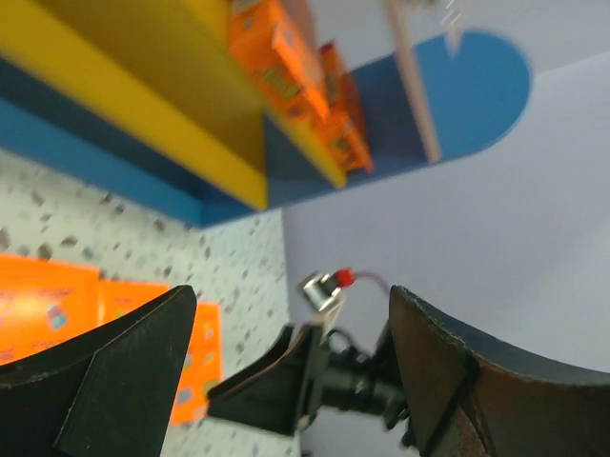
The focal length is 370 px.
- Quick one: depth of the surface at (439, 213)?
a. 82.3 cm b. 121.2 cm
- a
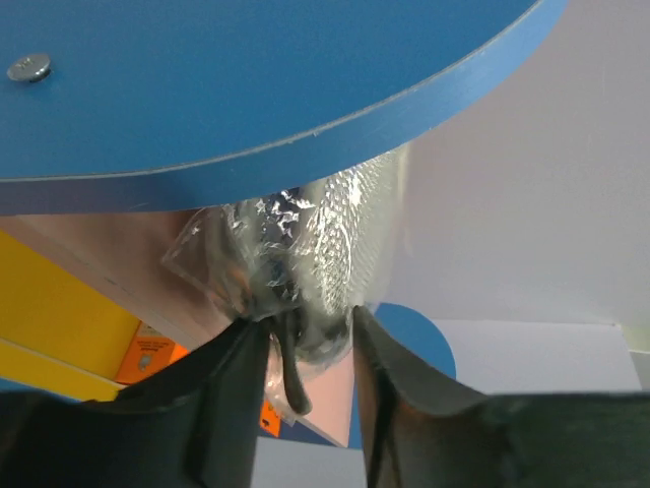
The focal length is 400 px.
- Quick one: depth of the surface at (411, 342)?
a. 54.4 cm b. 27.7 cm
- a
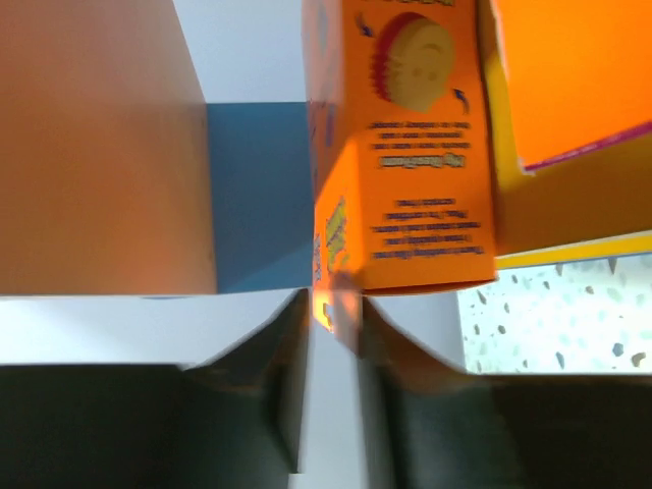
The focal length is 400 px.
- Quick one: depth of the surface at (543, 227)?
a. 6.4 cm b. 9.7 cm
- b
